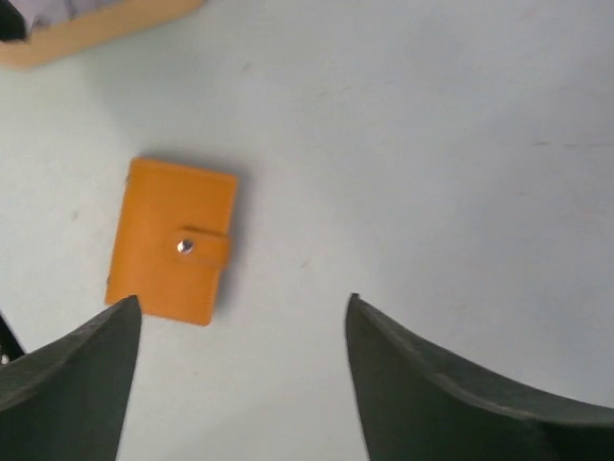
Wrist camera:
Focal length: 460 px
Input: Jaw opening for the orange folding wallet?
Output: ~7.9cm
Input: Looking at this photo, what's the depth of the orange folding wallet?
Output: ~30.8cm
